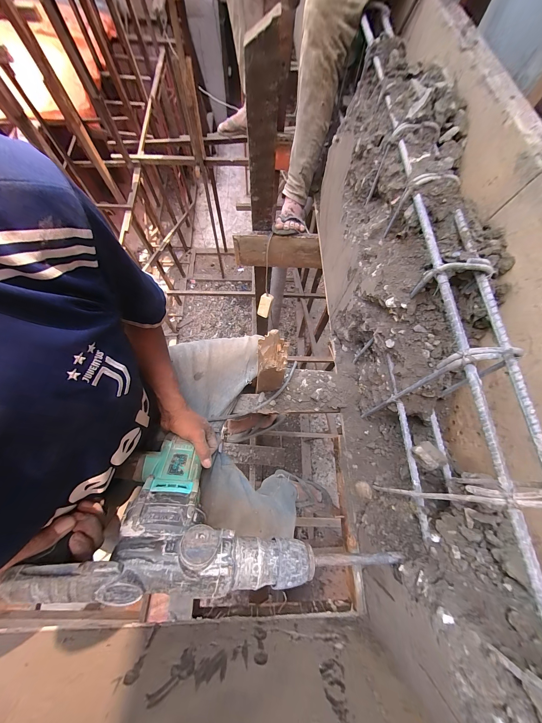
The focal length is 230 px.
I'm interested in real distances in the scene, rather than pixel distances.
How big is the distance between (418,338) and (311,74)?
78.6cm

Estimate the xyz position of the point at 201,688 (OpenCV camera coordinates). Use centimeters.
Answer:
(-10.0, 46.7, 33.6)

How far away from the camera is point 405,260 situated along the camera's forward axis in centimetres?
38.7

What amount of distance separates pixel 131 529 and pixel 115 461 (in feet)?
0.281

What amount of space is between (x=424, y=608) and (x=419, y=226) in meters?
0.542

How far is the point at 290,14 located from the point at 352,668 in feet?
5.072

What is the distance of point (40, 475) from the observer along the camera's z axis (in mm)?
203

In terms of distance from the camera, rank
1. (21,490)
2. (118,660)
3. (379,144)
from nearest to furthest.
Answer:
(21,490) → (118,660) → (379,144)

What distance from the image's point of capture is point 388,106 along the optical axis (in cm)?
44.4

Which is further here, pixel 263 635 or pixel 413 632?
pixel 263 635

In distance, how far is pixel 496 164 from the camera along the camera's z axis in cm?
38.6

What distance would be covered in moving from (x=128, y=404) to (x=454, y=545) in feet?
1.613

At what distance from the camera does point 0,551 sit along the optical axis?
206mm

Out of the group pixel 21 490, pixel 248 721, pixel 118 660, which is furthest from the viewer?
pixel 118 660

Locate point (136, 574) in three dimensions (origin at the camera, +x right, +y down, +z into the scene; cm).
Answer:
(-15.1, 24.0, 26.4)

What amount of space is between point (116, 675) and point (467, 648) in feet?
1.590

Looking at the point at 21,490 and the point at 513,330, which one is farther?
the point at 513,330

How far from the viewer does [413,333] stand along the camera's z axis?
39.2cm

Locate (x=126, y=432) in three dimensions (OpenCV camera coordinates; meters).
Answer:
(-0.188, 0.092, 0.305)

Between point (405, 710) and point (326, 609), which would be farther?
point (326, 609)

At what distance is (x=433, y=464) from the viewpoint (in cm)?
37.8

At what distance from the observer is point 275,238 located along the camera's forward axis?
82.1 cm

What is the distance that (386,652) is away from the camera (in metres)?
0.379
